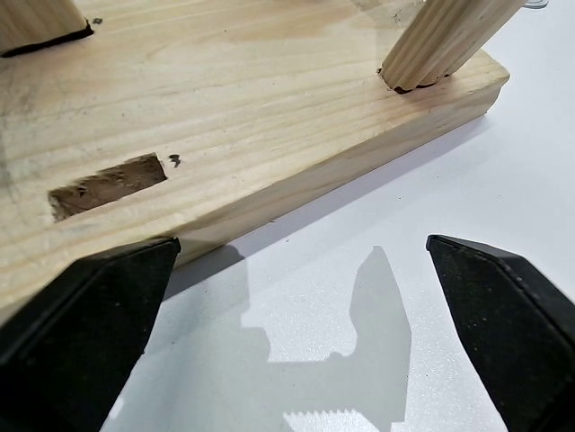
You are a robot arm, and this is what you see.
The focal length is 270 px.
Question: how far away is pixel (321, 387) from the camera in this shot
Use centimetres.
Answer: Measured from the camera, pixel (321, 387) is 10.3 cm away.

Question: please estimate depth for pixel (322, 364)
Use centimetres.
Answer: In camera coordinates, pixel (322, 364) has a depth of 10.5 cm.

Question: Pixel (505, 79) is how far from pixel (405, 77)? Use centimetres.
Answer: Going straight from pixel (405, 77) to pixel (505, 79) covers 7.3 cm.

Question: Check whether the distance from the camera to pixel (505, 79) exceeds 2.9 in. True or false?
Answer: True

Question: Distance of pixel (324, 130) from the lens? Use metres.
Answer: The distance from the camera to pixel (324, 130) is 0.117 m.

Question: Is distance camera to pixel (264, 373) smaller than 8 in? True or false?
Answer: True

